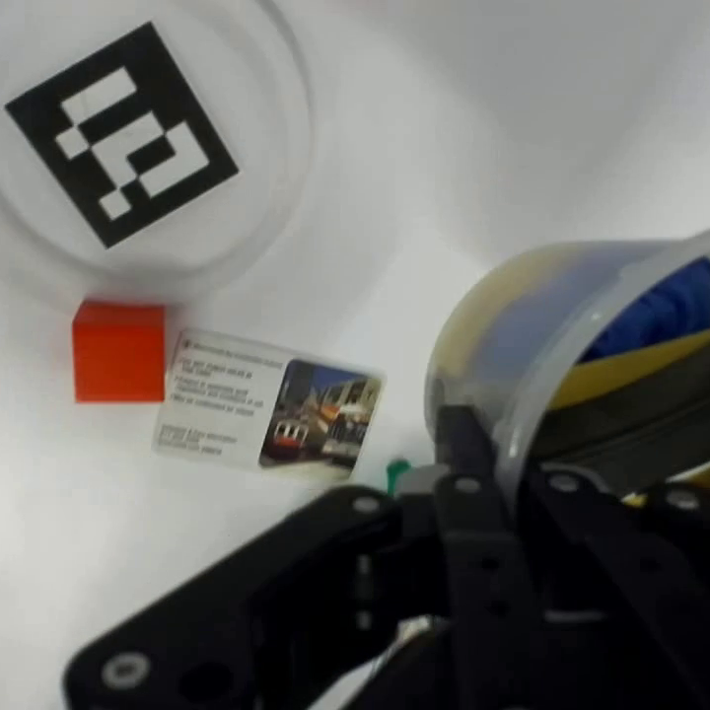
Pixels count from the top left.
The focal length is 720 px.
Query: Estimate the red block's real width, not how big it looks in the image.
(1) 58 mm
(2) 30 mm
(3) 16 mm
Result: (2)
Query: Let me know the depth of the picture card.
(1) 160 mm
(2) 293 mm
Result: (2)
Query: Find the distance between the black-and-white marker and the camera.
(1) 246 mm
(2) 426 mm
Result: (1)
